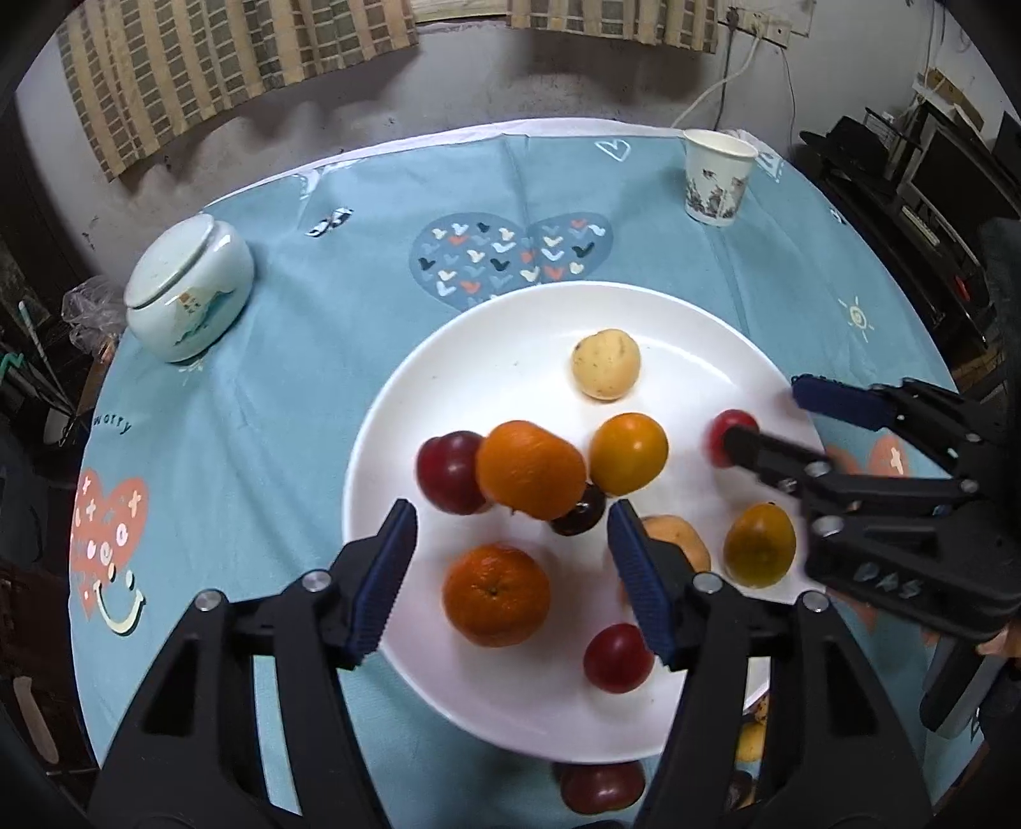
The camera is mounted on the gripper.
- The orange at (531, 469) — how wide is it in reality? In centimeters, please. Roughly is fine. Digits only.
= 4
- The pale round fruit at (605, 364) — how wide is it in reality? In centimeters, please. Roughly is fine. Digits only.
= 4
- The pale round fruit at (605, 364) and the dark red plum at (447, 471): which of them is farther from the lens?
= pale round fruit
- Calculate the distance from the white plate at (511, 332) to the dark red plum at (447, 471). In centimeters, please. Roughly is fine. Digits only.
= 10
- How far is it from the lidded ceramic jar at (186, 287) over to the pale round fruit at (605, 364)? In centimeters, please. Roughly is fine. Digits only.
= 31
- Which one is less deep in the scene, the orange at (531, 469) or the paper cup at (718, 176)?
= orange
- what depth is the white plate at (511, 332) at
In centimeters, please. Roughly is fine. Digits only.
= 23
